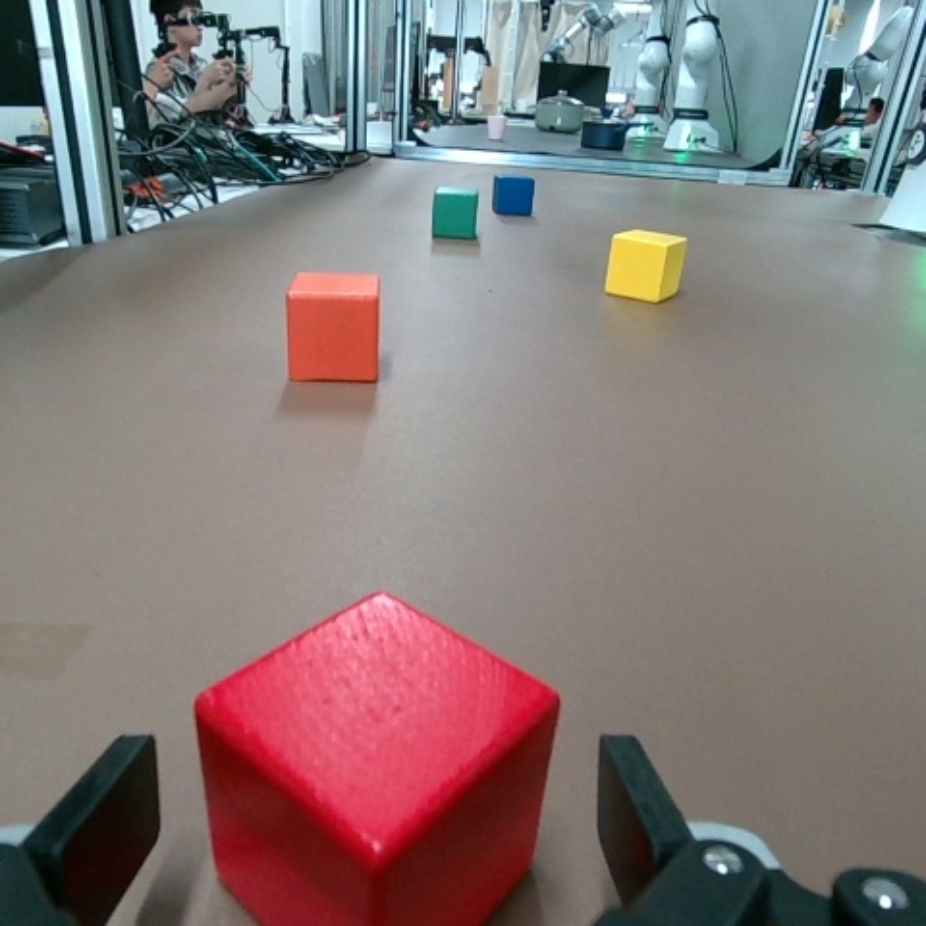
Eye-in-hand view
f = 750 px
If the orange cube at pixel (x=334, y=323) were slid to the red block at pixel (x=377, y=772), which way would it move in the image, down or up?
Down
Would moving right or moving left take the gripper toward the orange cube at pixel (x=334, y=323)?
Left
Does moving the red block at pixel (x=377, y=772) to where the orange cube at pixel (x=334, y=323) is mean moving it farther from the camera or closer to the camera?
Farther
